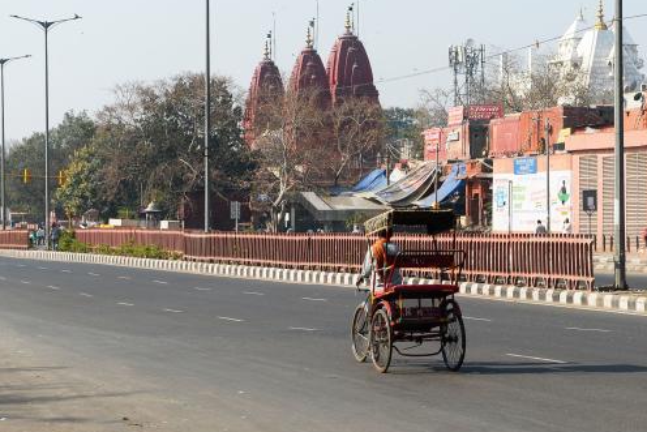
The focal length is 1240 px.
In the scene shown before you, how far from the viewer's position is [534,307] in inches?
1006

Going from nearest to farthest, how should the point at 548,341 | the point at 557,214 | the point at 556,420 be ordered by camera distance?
the point at 556,420 → the point at 548,341 → the point at 557,214

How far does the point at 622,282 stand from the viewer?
1035 inches

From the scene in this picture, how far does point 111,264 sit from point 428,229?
43.1 metres

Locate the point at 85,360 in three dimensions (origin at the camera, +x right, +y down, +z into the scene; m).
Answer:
(-2.82, 1.72, 14.89)

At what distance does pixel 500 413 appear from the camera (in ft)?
33.5

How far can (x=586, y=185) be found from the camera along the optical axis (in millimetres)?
43403

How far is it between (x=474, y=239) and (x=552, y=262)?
386 cm

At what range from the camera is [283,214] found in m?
72.0

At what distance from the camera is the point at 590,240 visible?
27.7m

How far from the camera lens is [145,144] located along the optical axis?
75242 millimetres

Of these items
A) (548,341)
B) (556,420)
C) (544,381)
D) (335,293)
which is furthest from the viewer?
(335,293)

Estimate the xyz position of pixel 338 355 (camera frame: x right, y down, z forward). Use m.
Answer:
(0.18, 1.70, 15.16)

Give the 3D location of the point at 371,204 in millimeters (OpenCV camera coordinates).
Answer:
(2600, -638, 67734)

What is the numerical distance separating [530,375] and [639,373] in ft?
3.72

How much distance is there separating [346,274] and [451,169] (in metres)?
29.9

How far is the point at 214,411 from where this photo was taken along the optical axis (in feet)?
34.5

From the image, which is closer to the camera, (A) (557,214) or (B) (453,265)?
(B) (453,265)

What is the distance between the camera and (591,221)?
4349cm

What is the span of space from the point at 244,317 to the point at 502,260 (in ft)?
36.2

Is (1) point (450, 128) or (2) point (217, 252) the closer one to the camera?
(2) point (217, 252)

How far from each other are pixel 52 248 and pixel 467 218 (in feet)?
80.5
